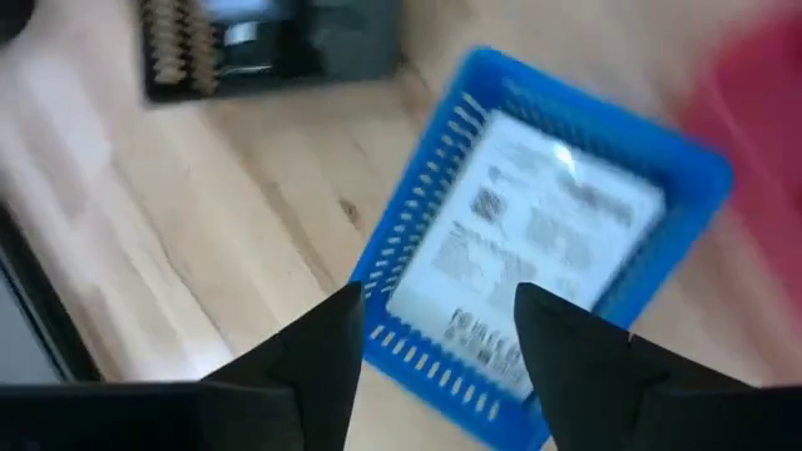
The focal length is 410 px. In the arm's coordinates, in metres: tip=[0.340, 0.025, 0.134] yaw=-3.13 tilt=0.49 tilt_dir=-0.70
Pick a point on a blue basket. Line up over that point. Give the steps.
Blue basket: at (550, 226)
Where the gripper would land: (499, 261)
Error right in the image ~ 0.023 m
Error up in the image ~ 0.017 m
Image right, in the arm's axes = (cos(yaw), sin(yaw)) = (cos(-3.13), sin(-3.13)) = (-1.000, -0.012)
Image up, in the arm's axes = (-sin(yaw), cos(yaw)) = (0.012, -1.000)
Move = error right * image right + error up * image up = 0.023 * (-1.000, -0.012) + 0.017 * (0.012, -1.000) = (-0.023, -0.017) m
Goal = tip + move = (0.340, 0.025) + (-0.023, -0.017) = (0.317, 0.008) m
Distance to move = sqrt((-0.023)**2 + (-0.017)**2) = 0.029 m
Lined up before moving (within 0.02 m)? 0.029 >= 0.02, so no
